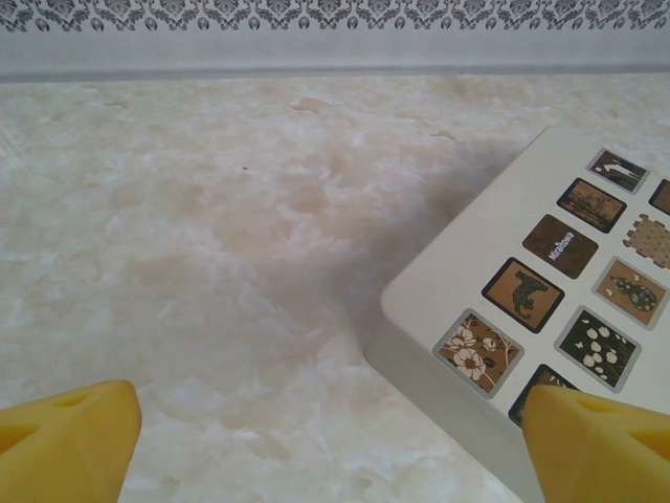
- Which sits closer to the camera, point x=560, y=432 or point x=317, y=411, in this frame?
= point x=560, y=432
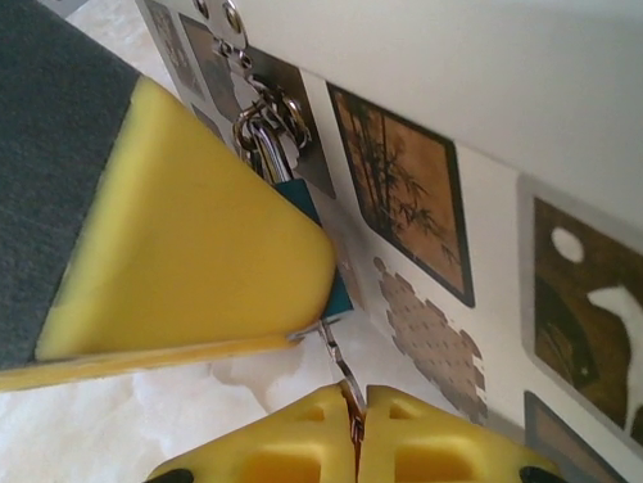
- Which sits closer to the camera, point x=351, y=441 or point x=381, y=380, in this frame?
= point x=351, y=441
